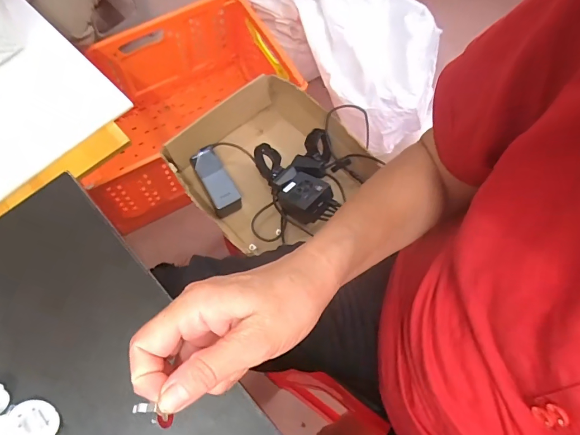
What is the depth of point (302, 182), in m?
0.715
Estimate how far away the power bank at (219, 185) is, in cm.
76.6
